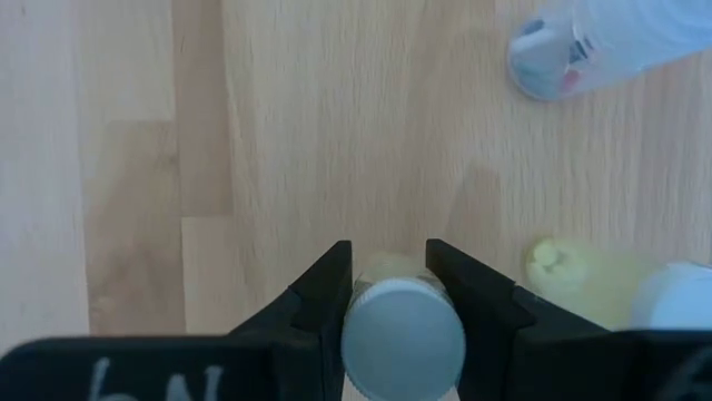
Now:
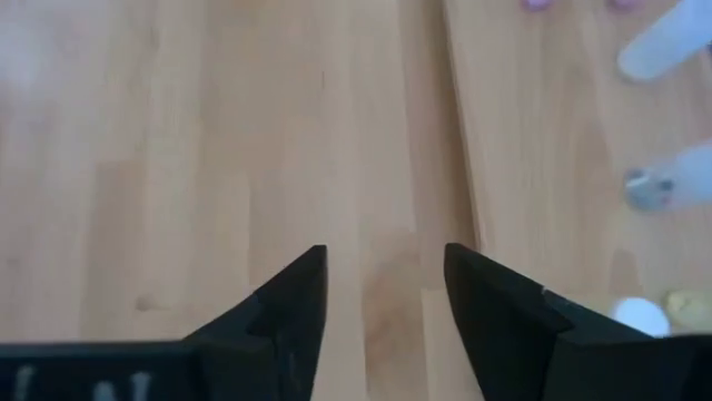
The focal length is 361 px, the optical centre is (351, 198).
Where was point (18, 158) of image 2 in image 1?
out of view
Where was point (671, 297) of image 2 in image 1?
[539, 249]
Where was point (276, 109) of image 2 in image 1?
out of view
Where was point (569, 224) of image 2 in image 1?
[399, 116]
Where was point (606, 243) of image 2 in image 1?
[459, 153]
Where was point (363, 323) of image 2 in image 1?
[86, 266]
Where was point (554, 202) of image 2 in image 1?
[379, 72]
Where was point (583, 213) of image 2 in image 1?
[428, 96]
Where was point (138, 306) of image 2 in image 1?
out of view
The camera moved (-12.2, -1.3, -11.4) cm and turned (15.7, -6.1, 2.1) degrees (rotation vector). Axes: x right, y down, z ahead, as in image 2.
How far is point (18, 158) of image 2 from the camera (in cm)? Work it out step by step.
Match in image 1: out of view, so can't triangulate
Estimated depth ~ 33.6 cm
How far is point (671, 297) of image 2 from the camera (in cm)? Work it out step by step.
Match in image 1: (539, 249)
Lens distortion: small
Without the rotation = (539, 249) rotated by (-15.7, 6.1, -2.1) degrees = (614, 355)
Shift in y = 355 - 297 = 58 px
Pixels from centre = 355 - 198 = 157 px
Depth = (focal length * move down - pixels from centre * move ahead) / shift = (361 * (-1.3) - 157 * (-11.4)) / 58 = (-469.3 - (-1789.8)) / 58 = 1320.5 / 58 = 22.8 cm
